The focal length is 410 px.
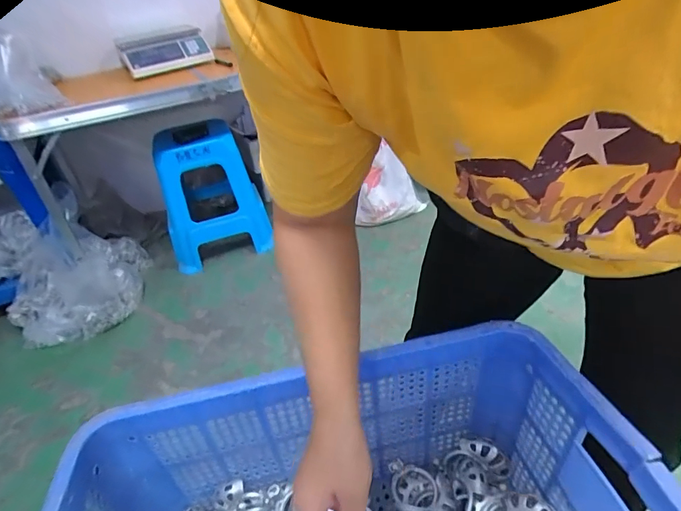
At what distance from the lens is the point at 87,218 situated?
1259 mm

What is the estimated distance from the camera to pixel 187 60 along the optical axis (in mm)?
1242

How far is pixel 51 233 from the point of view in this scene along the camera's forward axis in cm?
102.6

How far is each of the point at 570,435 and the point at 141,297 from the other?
1.237 metres

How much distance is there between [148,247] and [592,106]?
1571 millimetres

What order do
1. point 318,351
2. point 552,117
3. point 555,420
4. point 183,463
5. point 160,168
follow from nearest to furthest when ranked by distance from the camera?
1. point 552,117
2. point 318,351
3. point 555,420
4. point 183,463
5. point 160,168

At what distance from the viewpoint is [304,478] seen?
340 millimetres

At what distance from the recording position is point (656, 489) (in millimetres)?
341

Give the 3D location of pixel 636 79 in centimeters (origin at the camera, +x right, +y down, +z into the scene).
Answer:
(11.6, -6.9, 16.3)

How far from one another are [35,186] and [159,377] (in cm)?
56.8

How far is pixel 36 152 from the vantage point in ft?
3.166

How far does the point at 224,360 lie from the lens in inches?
45.64

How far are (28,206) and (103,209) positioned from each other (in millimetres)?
364

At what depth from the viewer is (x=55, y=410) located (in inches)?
40.45

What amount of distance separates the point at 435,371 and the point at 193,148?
1.045 m

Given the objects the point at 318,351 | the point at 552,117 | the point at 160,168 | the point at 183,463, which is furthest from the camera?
the point at 160,168

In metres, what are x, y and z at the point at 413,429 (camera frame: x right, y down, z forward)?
(0.100, 0.241, 0.565)

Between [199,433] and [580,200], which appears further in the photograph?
[199,433]

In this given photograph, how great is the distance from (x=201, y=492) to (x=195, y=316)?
31.39 inches

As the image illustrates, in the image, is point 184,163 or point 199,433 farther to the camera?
point 184,163

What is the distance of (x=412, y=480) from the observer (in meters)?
0.582

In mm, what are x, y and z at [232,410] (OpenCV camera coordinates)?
(-124, 177, 460)

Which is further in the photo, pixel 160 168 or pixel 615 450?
pixel 160 168
